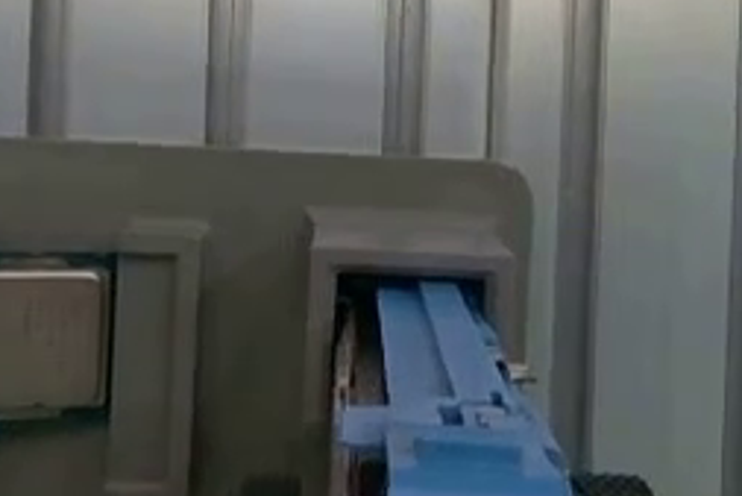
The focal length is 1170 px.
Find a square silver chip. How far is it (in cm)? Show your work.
Location: (30, 327)
Endpoints: (26, 265), (26, 418)
Size in pixels = 418 − 265 = 153 px
Real size ≈ 3.2 cm
Depth = focal length × real size ÷ size in pixels = 1170 × 3.2 ÷ 153 = 24.5 cm
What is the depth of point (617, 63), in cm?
26.3
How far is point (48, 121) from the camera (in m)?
0.262
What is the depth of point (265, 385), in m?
0.251
